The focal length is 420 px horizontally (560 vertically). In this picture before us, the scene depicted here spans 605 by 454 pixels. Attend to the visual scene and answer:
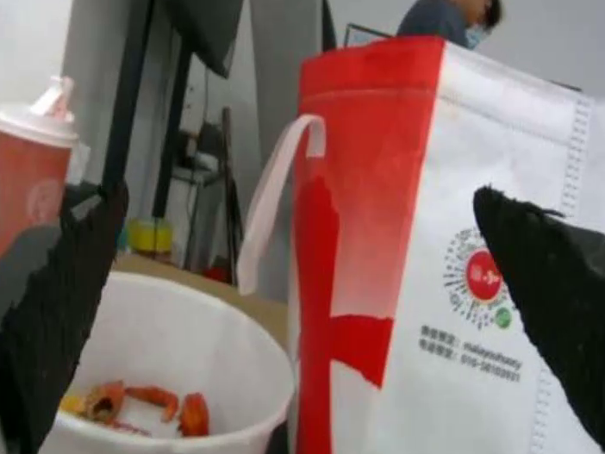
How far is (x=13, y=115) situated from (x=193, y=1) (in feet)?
1.796

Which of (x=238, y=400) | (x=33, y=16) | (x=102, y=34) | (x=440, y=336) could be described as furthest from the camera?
(x=102, y=34)

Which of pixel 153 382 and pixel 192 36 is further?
pixel 192 36

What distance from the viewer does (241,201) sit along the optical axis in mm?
2951

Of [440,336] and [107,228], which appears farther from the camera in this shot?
[440,336]

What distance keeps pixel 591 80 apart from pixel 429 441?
10.533 feet

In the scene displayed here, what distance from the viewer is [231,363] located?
0.395 metres

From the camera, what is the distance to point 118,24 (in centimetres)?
98.6

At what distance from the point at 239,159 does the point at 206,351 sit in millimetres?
2564

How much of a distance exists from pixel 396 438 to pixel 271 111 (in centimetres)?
188.5

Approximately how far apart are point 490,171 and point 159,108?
1321 millimetres

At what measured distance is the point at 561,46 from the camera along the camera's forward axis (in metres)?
2.759

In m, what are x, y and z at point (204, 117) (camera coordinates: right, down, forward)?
(-0.672, -0.561, 2.786)

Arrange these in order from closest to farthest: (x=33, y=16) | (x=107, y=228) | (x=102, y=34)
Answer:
(x=107, y=228), (x=33, y=16), (x=102, y=34)

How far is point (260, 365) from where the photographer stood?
37.1cm

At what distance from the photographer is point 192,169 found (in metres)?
2.054

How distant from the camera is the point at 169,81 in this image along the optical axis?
1396mm

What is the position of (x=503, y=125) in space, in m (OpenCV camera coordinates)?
(0.094, -0.036, 0.203)

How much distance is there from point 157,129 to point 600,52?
2809 mm

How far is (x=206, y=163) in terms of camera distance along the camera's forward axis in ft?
7.402

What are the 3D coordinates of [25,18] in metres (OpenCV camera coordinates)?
(-0.561, -0.316, 0.782)

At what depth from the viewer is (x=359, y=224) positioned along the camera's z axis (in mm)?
219

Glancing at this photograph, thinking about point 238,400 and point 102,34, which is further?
point 102,34
